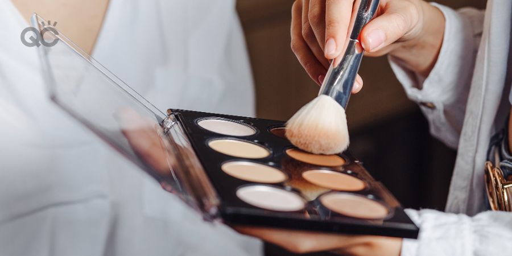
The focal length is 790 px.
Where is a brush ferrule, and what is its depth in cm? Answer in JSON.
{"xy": [343, 74], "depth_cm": 44.2}
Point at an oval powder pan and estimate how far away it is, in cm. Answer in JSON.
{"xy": [271, 198], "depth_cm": 38.0}
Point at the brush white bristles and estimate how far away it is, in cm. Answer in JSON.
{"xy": [319, 127], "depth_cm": 42.1}
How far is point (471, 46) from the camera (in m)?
0.58
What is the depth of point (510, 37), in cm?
54.2
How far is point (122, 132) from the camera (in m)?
0.44
